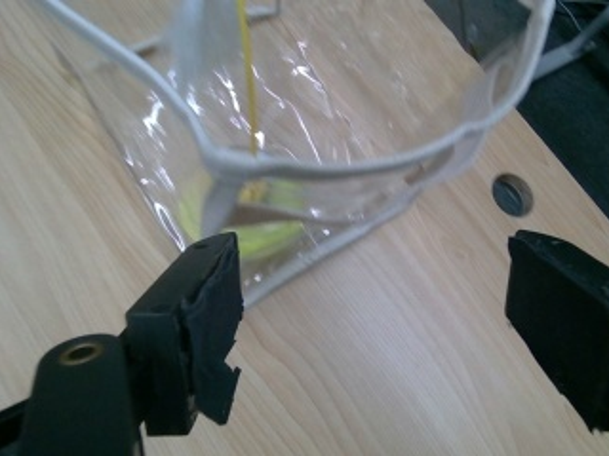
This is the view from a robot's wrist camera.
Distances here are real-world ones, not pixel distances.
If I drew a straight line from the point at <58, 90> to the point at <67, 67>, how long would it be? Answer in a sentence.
My estimate is 2.4 cm.
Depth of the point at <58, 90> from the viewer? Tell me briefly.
Looks like 35.1 cm.
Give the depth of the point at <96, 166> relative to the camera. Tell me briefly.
33.6 cm from the camera.
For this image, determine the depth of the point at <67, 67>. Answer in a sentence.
I'd say 35.9 cm.
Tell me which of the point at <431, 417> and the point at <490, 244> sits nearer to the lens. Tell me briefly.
The point at <431, 417>, I think.
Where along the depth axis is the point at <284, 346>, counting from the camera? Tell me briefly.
31.7 cm.
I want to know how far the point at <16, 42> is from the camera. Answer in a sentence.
The point at <16, 42> sits about 35.8 cm away.
